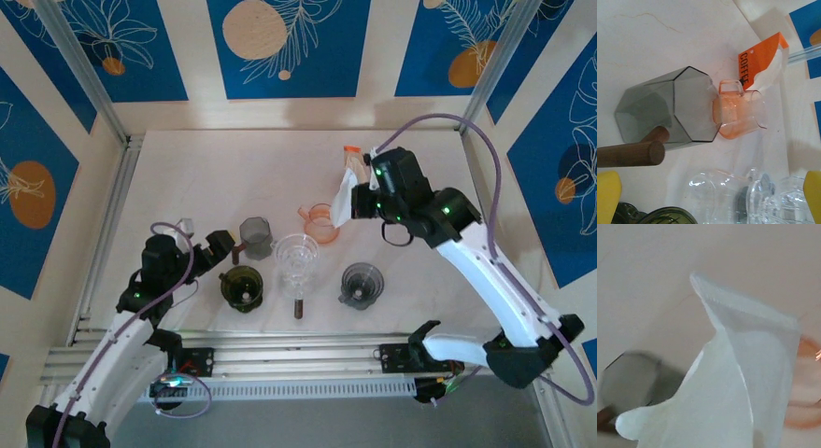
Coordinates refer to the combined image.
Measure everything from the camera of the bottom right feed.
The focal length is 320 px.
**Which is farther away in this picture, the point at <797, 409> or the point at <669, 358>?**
the point at <669, 358>

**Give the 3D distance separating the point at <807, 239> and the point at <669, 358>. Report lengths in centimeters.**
approximately 27.2 cm

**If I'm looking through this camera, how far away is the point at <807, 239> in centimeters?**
approximately 47.3 cm

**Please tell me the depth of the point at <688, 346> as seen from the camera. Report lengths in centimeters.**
approximately 48.8 cm

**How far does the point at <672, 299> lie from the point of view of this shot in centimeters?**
approximately 53.5 cm

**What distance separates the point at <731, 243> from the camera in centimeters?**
approximately 52.9 cm

